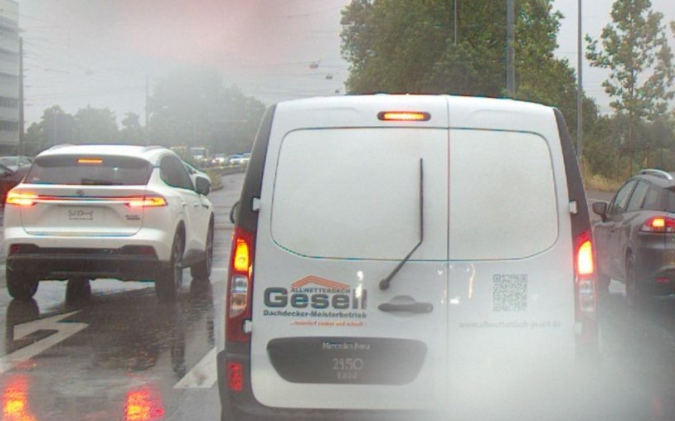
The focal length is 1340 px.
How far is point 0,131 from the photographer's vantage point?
14159mm

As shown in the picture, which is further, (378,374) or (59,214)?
(59,214)

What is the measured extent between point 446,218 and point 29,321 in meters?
9.65

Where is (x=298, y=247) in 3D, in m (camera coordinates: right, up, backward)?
(-0.16, -0.15, -5.80)

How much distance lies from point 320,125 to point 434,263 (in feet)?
2.48

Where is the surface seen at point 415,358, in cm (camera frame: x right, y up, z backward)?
(34, -60, -575)

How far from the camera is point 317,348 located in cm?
579

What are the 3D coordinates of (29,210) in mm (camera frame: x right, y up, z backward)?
(-3226, 10, -14412)

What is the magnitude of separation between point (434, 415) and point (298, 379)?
59cm

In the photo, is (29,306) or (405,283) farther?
(29,306)

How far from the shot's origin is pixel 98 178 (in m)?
14.4

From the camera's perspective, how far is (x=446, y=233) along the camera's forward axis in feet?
18.8

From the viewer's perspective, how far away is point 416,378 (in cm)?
570

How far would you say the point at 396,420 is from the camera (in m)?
5.75

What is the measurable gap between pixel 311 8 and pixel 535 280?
147 centimetres

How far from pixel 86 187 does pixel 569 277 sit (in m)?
9.33

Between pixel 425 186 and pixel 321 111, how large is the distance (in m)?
0.55

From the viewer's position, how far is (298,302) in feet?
19.1

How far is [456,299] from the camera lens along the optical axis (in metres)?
5.72

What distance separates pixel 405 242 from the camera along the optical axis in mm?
5768
